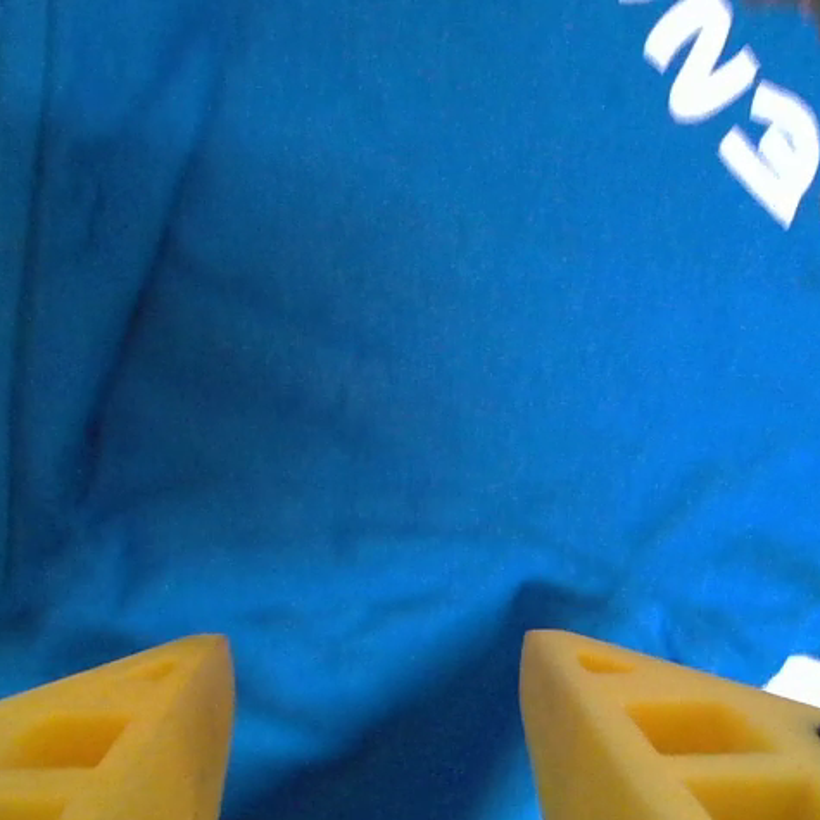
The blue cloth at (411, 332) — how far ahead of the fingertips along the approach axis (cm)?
8.2 centimeters
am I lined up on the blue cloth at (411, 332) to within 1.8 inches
Yes
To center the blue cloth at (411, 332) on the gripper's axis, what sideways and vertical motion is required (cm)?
Right: 0.9 centimeters, up: 2.0 centimeters
